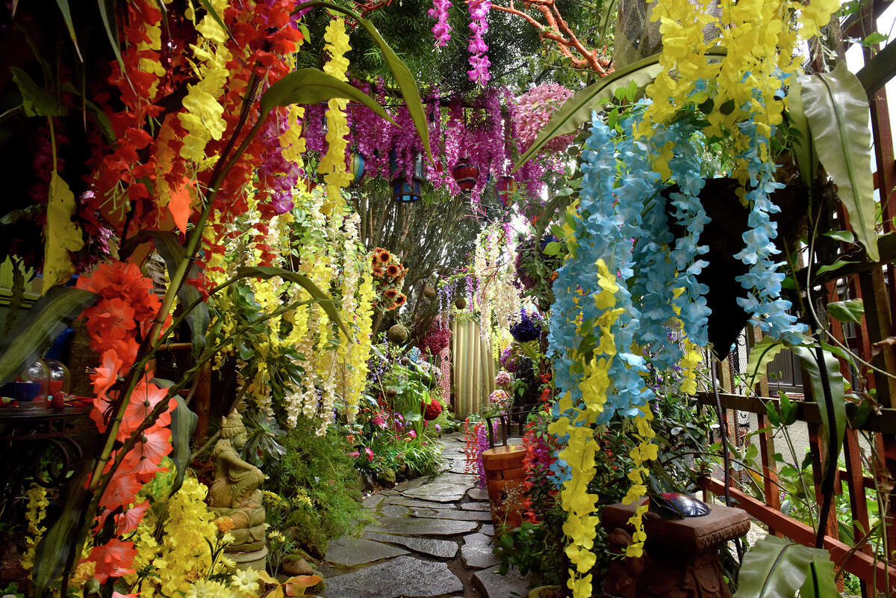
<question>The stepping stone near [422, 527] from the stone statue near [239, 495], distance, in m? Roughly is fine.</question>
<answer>Around 1.29m, point to point.</answer>
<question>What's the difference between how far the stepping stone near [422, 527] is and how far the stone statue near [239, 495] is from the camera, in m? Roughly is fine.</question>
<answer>The stepping stone near [422, 527] is 0.99m farther back.</answer>
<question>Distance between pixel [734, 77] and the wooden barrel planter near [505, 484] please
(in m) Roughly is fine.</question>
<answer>About 2.34m apart.</answer>
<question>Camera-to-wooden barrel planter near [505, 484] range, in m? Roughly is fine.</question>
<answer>Roughly 2.97m.</answer>
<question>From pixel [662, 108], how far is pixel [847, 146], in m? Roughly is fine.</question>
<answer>It comes to 0.30m.</answer>
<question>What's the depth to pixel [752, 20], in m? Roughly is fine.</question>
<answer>1.01m.</answer>
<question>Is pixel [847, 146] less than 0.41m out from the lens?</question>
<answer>no</answer>
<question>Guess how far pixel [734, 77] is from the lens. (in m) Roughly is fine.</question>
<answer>Around 1.02m.</answer>
